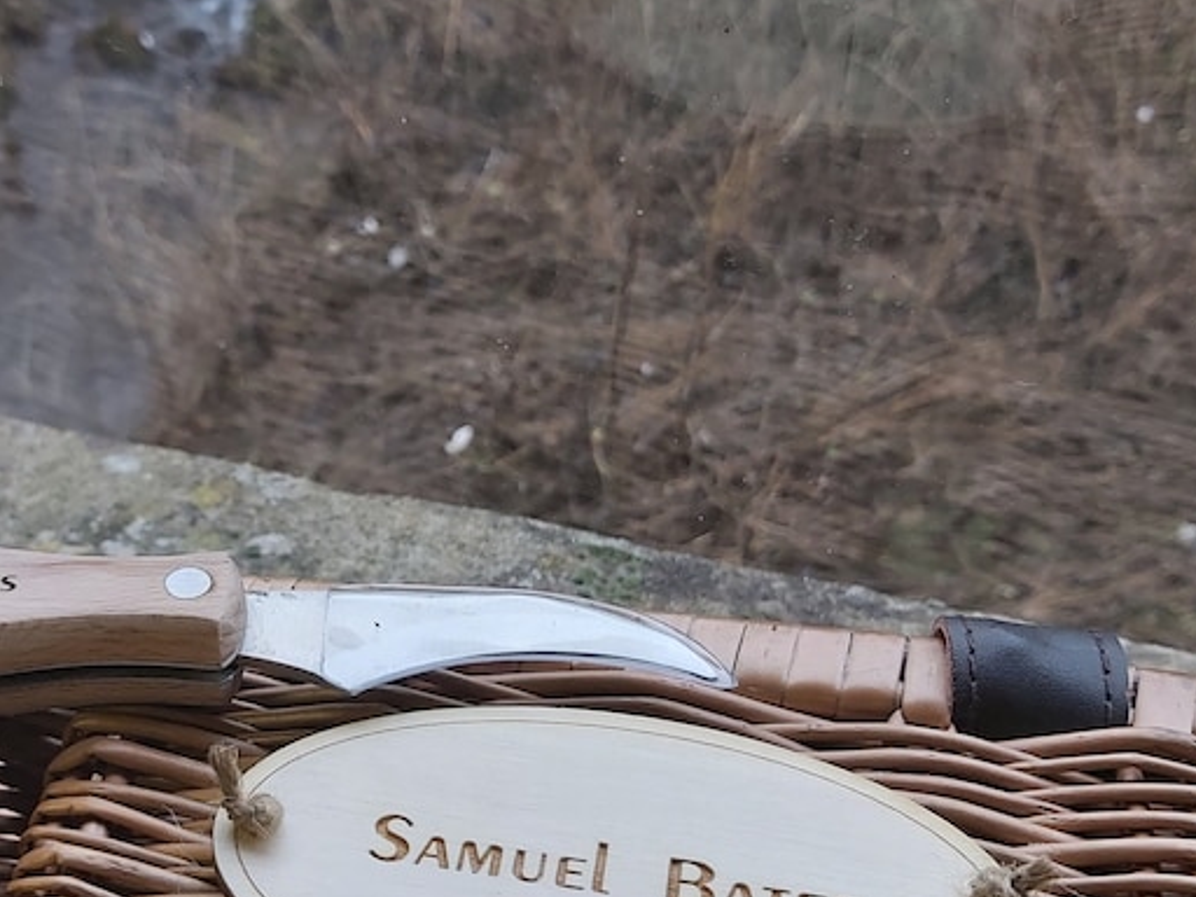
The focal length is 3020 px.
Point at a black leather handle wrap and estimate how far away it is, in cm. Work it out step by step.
Pixel: (1033, 678)
Edge pixels: (949, 666), (1129, 692)
Span in the image = √((1129 − 949)² + (692 − 666)²) = 182 px
Real span ≈ 2.8 cm
Distance = focal length × real span / span in the image = 3020 × 2.8 / 182 = 46.5 cm
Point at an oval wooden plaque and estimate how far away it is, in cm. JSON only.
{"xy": [622, 891], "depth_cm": 42.0}
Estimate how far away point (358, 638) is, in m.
0.45
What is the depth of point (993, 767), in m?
0.45
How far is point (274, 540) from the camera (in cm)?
68.9
